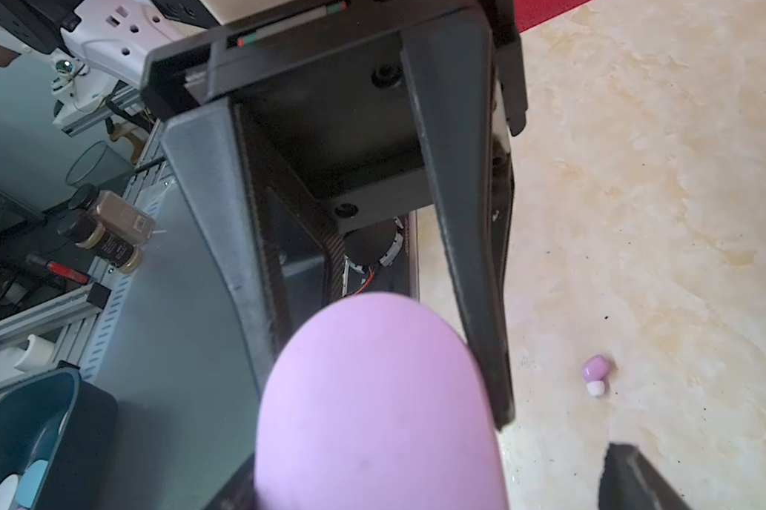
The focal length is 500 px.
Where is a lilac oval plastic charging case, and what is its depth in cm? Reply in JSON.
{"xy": [382, 495], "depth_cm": 7.9}
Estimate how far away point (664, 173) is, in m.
0.445
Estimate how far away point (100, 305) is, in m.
0.726
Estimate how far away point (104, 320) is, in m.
0.705
